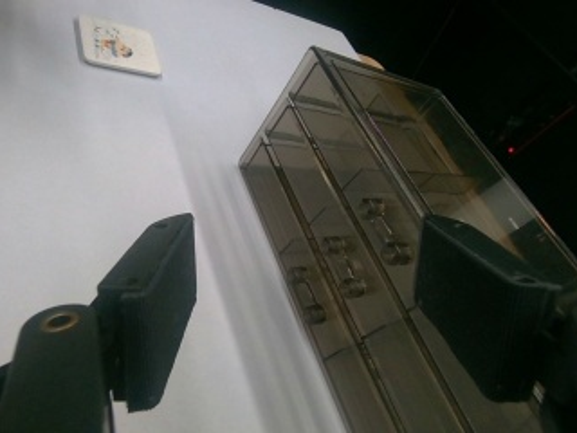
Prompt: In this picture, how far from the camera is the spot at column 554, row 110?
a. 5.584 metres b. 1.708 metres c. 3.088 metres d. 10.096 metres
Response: b. 1.708 metres

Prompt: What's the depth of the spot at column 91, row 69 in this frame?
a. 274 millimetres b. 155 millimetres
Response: a. 274 millimetres

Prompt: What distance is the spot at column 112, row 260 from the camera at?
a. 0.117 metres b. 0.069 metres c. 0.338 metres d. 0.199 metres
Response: d. 0.199 metres

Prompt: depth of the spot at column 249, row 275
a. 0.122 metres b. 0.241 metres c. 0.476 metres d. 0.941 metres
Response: b. 0.241 metres

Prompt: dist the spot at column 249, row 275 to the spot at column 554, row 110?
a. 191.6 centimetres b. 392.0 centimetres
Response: a. 191.6 centimetres

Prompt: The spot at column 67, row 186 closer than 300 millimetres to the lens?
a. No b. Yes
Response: b. Yes

